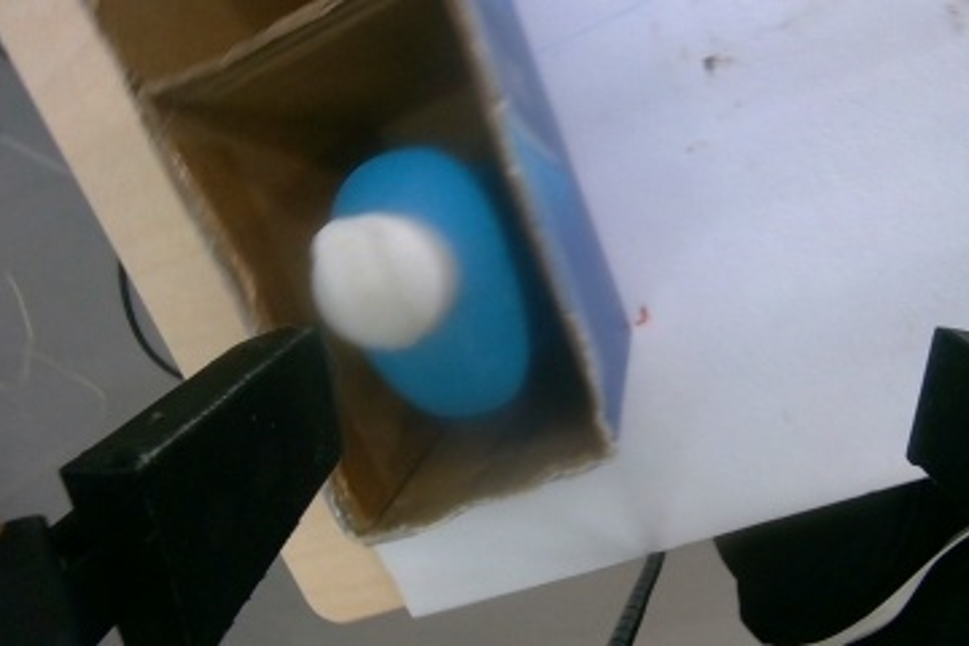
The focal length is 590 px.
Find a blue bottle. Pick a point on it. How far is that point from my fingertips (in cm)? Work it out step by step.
Where the fingertips would meet: at (615, 362), depth ≈ 11.4 cm
Blue bottle: at (440, 305), depth ≈ 14.4 cm
Forward = object depth - fingertip depth = 14.4 - 11.4 = 3.0 cm
Right of the fingertips ≈ -4.0 cm
Down from the fingertips ≈ -1.2 cm
Distance = √(forward² + right² + down²) = √(3.0² + (-4.0)² + (-1.2)²) = 5.1 cm
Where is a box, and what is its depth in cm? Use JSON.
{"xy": [561, 270], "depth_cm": 16.7}
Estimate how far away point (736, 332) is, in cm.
32.9
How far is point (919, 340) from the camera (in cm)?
31.8
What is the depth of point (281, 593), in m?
1.250
